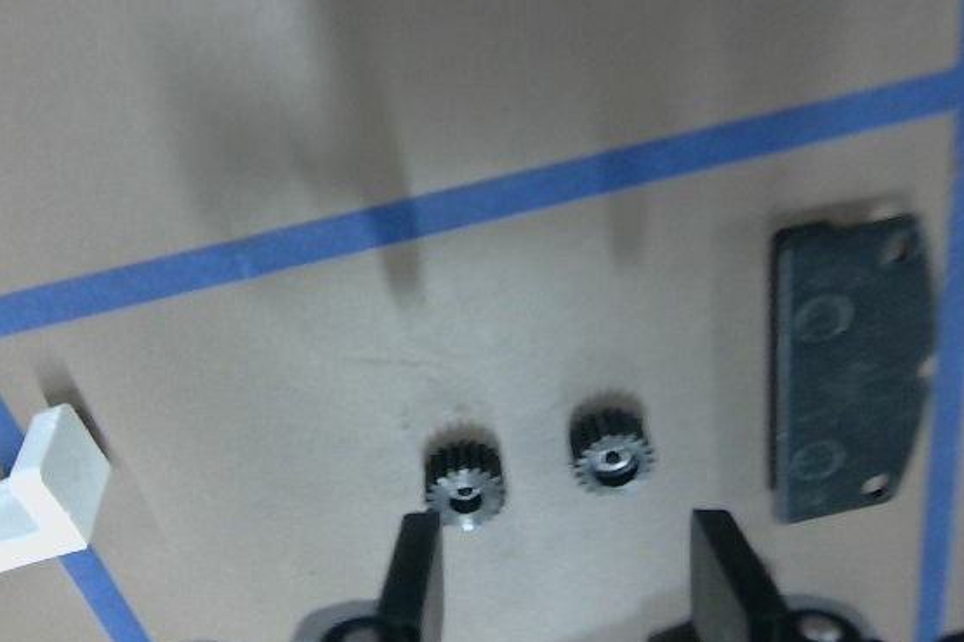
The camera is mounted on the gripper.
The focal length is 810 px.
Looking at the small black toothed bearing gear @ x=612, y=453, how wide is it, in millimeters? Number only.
20

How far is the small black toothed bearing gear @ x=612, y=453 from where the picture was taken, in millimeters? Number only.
216

